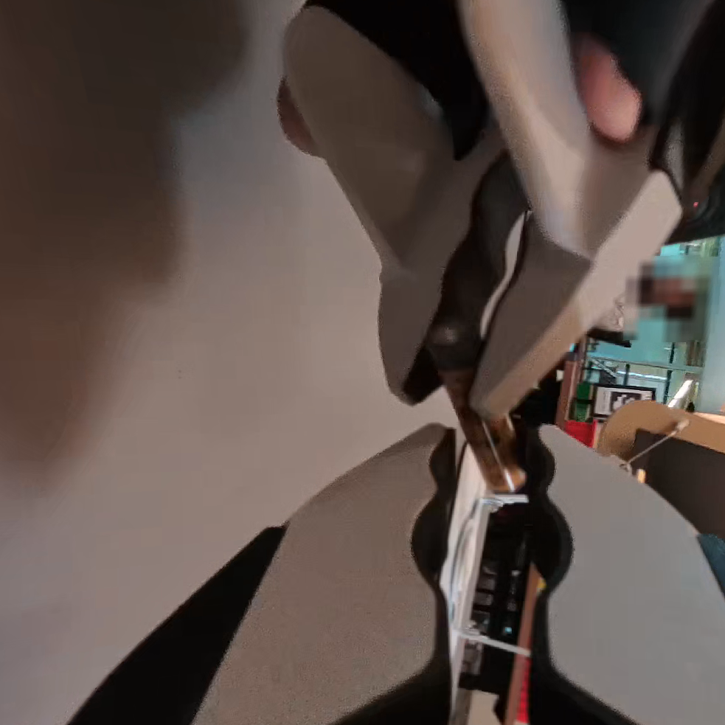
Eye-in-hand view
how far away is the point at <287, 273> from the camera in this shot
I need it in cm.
I'd estimate 20.4 cm.
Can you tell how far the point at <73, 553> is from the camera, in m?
0.132 m.
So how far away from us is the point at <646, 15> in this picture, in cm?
Close to 10.0 cm.
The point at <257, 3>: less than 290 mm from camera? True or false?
True
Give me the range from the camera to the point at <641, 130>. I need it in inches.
4.3 in.
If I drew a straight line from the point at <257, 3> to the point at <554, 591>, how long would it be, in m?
They're about 0.165 m apart.
